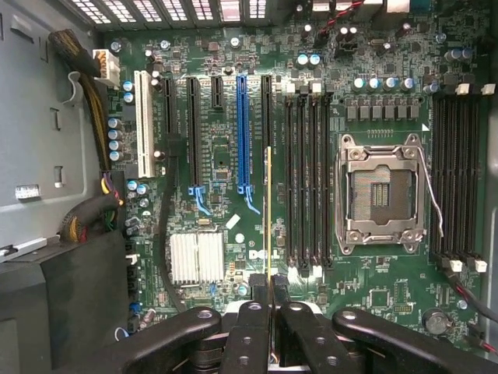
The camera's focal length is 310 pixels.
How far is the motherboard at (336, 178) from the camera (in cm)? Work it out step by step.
Real span ≈ 30.4 cm
Opposite edges: (128, 185), (483, 174)
Span in pixels = √((483 - 128)² + (185 - 174)²) = 355 px
Depth = focal length × real span / span in pixels = 310 × 30.4 / 355 = 26.5 cm
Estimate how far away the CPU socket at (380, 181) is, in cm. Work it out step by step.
Real span ≈ 8.3 cm
Opposite edges: (380, 146), (380, 244)
Span in pixels = 244 - 146 = 98 px
Depth = focal length × real span / span in pixels = 310 × 8.3 / 98 = 26.3 cm
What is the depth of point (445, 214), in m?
0.258
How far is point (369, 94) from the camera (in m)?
0.256
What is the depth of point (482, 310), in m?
0.228
